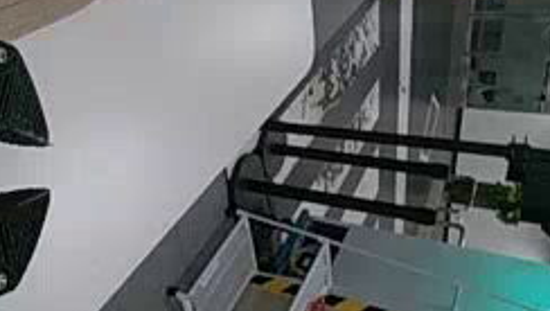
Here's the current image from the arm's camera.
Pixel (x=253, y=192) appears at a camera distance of 250.0 cm.
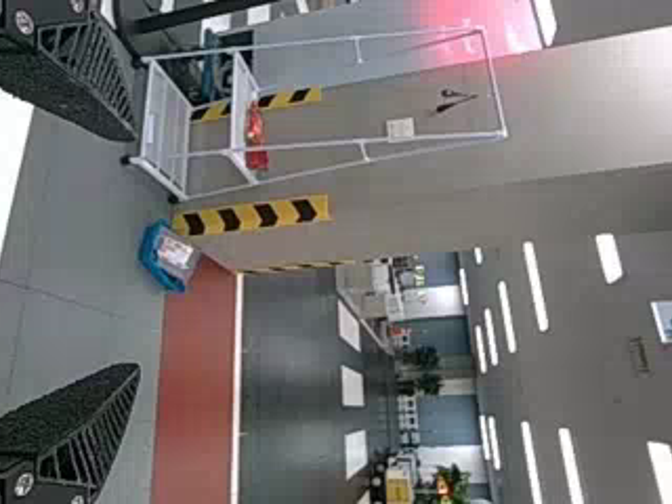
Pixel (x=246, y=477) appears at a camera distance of 286.9 cm.
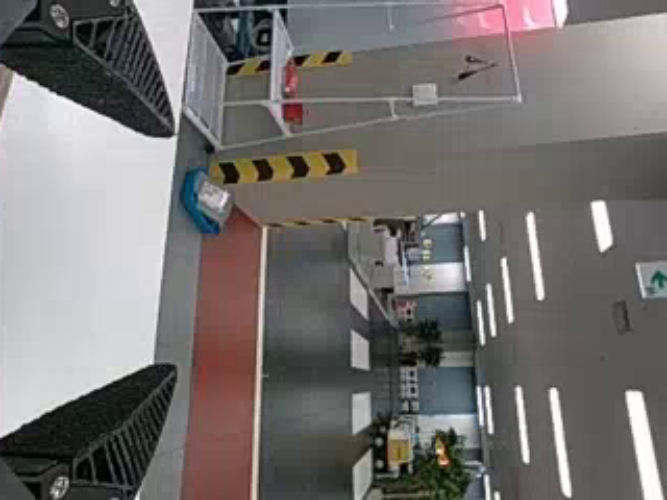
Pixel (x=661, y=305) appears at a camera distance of 297.7 cm.
